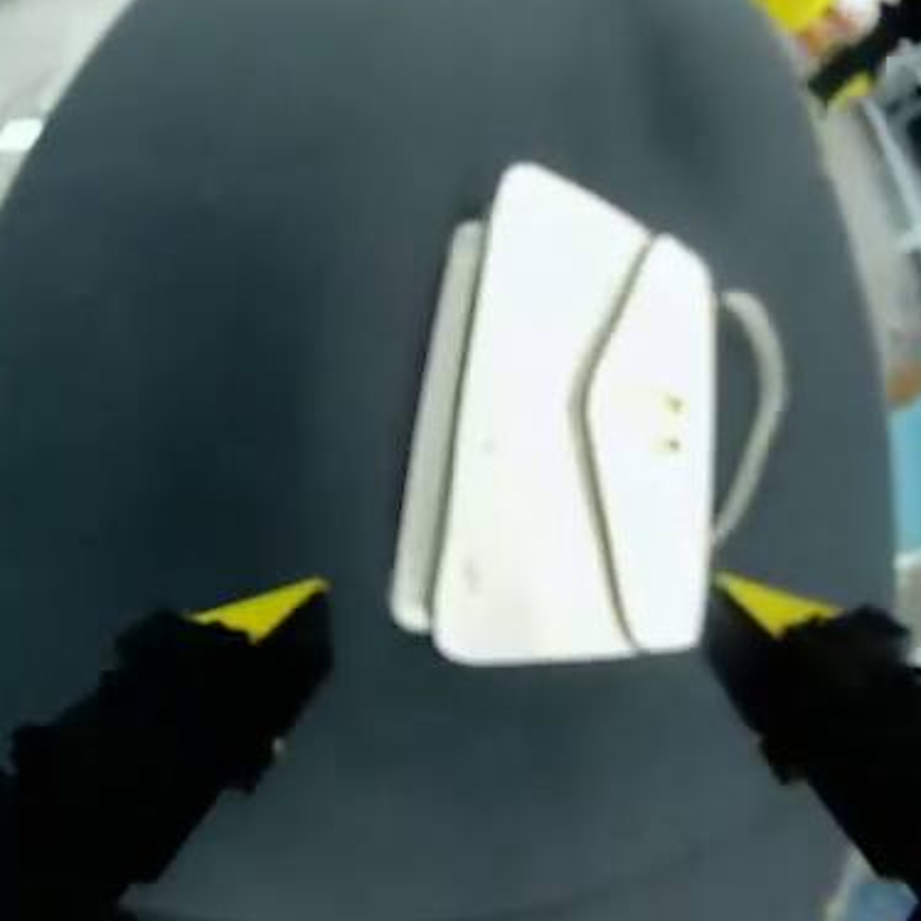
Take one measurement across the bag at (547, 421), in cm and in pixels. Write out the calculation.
Real size ≈ 13.5 cm
Edge pixels: (422, 403), (712, 447)
Size in the image = sqrt((712 - 422)^2 + (447 - 403)^2) = 293 px
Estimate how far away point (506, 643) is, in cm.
16.9
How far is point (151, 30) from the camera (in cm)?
21.4
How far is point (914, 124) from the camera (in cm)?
251.5
